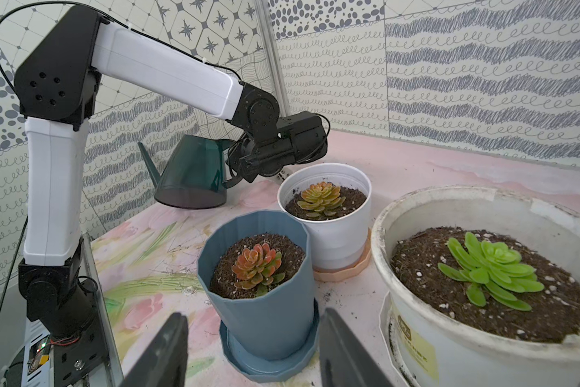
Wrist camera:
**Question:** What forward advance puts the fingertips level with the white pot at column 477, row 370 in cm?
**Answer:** That'd be 5.6 cm.

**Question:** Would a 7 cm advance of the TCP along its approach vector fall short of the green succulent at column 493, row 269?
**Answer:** Yes

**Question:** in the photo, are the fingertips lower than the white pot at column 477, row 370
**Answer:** No.

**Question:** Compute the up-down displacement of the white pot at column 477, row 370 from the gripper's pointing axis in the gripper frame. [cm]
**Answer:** The white pot at column 477, row 370 is 12.6 cm down.

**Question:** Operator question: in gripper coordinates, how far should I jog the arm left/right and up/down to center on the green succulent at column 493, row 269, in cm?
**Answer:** Move the gripper 19.5 cm right and 7.8 cm down.

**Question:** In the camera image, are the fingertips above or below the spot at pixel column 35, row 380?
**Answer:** In the camera image, the fingertips are above the spot at pixel column 35, row 380.

